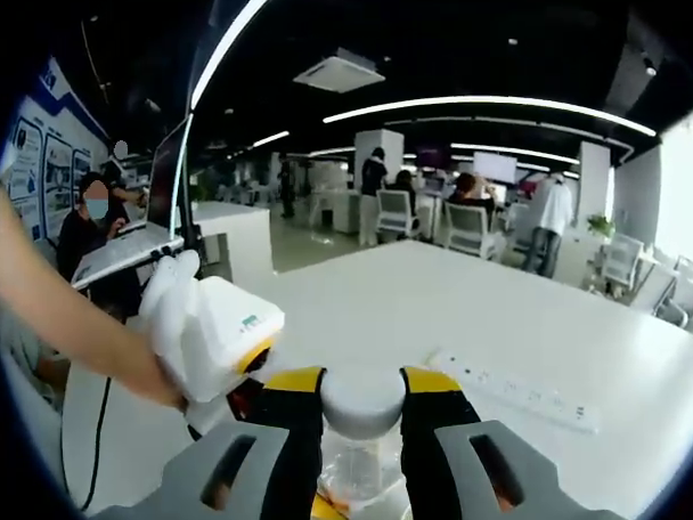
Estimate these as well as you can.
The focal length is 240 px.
Q1. farther from camera: the power strip @ column 515, row 397 or point column 300, row 187?
1. point column 300, row 187
2. the power strip @ column 515, row 397
A1. 1

Q2. Say how far the power strip @ column 515, row 397 is from point column 480, row 106.
1. 515.4 cm
2. 109.9 cm
3. 238.0 cm
A2. 1

Q3. Can you tell if point column 180, row 397 is closer to the camera than point column 480, row 106?
1. No
2. Yes
A3. 2

Q4. Out of point column 317, row 236 and point column 266, row 258, which is closer in?
1. point column 317, row 236
2. point column 266, row 258
A4. 2

Q5. As seen in the photo, which lies farther from the camera: point column 239, row 335 or point column 508, row 400?
1. point column 508, row 400
2. point column 239, row 335
A5. 1

Q6. How far off is point column 239, row 335 from point column 317, row 236?
1. 235.4 cm
2. 412.5 cm
3. 722.9 cm
4. 134.3 cm
A6. 2

Q7. Using depth, how far is point column 300, row 187 from point column 508, row 400?
1. 529.4 cm
2. 304.0 cm
A7. 1

